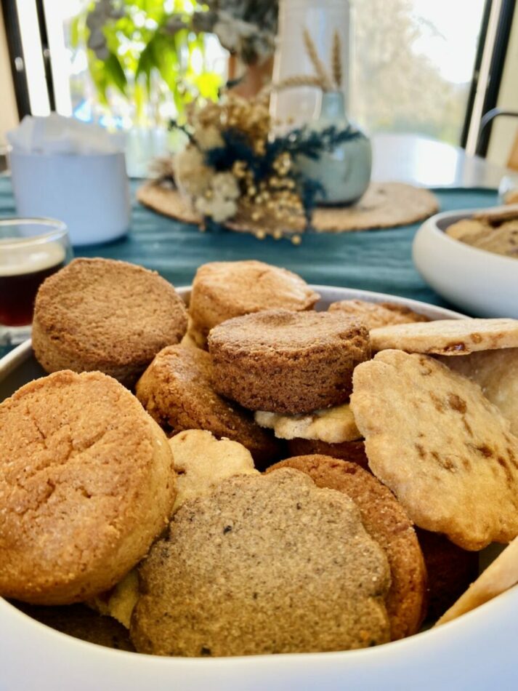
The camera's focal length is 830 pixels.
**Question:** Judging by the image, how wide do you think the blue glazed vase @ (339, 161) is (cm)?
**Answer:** 7.4 cm

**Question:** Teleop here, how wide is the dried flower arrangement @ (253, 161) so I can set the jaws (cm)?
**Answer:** 18.3 cm

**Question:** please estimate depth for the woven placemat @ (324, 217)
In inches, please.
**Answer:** 32.1 in

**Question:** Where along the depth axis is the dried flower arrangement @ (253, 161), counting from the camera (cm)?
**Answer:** 77.2 cm

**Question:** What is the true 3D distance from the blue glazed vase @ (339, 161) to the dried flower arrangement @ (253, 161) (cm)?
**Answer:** 9.5 cm

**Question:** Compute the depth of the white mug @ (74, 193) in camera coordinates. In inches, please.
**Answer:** 28.0 in

